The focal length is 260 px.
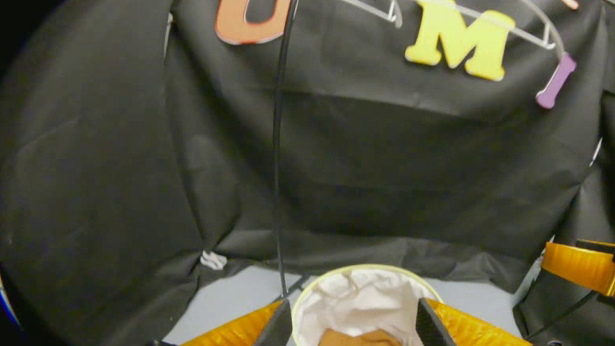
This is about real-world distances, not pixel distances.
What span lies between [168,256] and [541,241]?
153.1 centimetres

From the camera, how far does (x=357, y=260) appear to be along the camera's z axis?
37.05 inches

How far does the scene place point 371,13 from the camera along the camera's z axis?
57.3 cm

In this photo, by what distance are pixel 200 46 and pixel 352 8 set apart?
1.583ft

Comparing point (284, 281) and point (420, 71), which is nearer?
point (420, 71)

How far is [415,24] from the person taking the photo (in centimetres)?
56.4

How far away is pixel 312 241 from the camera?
1002mm

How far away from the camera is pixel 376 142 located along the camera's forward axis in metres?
0.771

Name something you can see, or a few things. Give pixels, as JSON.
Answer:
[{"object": "laundry hamper", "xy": [361, 282]}]

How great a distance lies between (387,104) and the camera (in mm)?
705

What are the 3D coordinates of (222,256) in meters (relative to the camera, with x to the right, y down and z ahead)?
(-0.373, 0.383, 0.984)

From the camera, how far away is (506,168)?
70.6cm

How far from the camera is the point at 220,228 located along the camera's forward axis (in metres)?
0.988

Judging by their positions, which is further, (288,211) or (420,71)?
(288,211)

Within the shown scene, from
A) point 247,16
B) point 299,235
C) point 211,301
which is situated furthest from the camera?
point 299,235

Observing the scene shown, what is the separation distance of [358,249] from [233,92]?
796mm

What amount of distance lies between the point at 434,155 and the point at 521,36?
1.927 ft

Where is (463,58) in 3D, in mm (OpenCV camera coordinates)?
(432, -403, 580)
